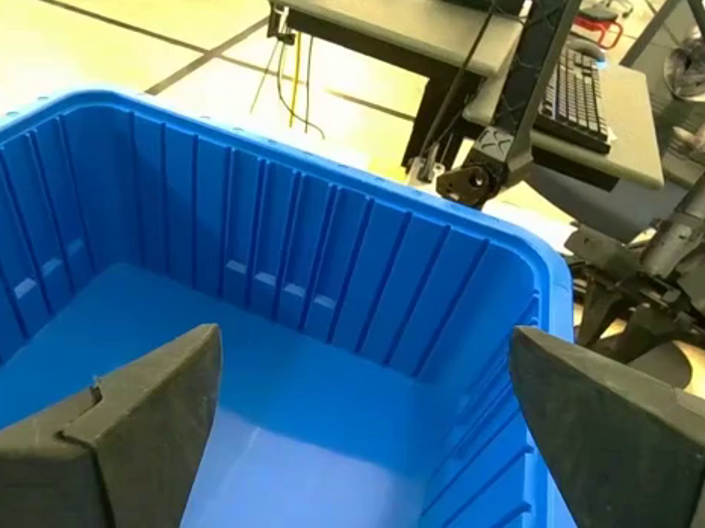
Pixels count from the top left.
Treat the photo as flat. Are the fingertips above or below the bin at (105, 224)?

below

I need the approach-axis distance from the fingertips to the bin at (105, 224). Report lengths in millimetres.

377 mm

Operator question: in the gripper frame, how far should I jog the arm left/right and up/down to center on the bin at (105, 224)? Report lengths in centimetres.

23.1 cm to the left, 7.9 cm down

